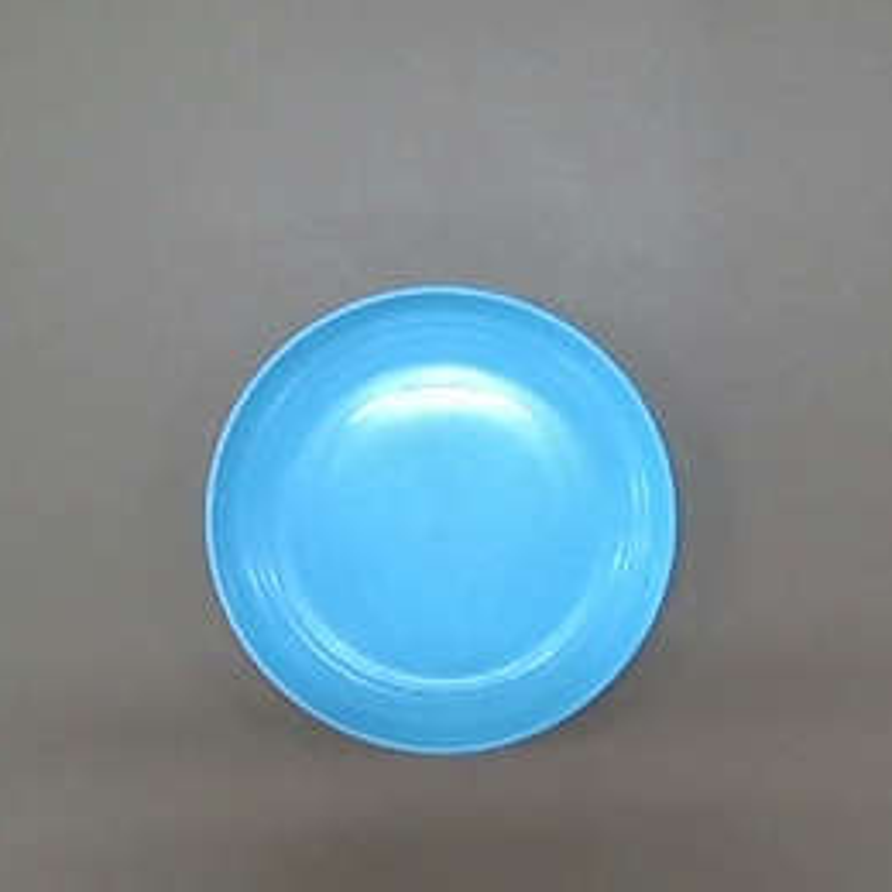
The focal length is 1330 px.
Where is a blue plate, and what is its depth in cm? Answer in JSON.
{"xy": [444, 488], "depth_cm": 57.5}
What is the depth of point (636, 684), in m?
0.590
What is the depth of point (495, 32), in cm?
56.1
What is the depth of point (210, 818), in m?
0.594
